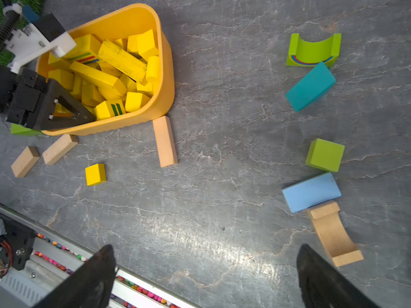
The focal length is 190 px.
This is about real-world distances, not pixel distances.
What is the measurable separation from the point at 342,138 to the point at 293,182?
81 mm

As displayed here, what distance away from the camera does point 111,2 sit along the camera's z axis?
0.378m

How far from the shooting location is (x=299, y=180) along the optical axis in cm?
25.5

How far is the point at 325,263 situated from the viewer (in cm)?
8.6

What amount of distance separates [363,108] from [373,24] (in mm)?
108

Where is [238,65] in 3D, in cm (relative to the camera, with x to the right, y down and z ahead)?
(5.0, -12.9, 29.2)

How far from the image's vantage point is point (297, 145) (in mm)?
260

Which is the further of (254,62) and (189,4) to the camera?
(189,4)

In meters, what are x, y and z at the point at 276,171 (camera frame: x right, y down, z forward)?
(0.098, 0.021, 0.263)

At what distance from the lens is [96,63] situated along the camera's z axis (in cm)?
31.5

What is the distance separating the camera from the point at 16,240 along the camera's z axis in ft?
1.220

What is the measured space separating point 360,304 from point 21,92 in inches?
13.45

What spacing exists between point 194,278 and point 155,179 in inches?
5.92

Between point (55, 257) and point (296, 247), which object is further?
point (55, 257)

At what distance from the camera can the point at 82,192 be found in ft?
1.149

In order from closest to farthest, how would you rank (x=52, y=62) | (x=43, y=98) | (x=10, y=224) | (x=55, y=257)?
1. (x=43, y=98)
2. (x=52, y=62)
3. (x=55, y=257)
4. (x=10, y=224)

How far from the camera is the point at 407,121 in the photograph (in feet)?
0.751

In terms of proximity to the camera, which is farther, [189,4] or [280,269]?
[189,4]

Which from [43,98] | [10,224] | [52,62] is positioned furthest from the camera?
[10,224]

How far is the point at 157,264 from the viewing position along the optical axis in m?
0.296

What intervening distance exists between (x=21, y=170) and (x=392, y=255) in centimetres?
61.7

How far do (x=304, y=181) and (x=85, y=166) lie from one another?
37.0 centimetres

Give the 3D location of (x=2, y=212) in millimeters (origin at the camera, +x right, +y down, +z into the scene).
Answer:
(-436, 116, 404)
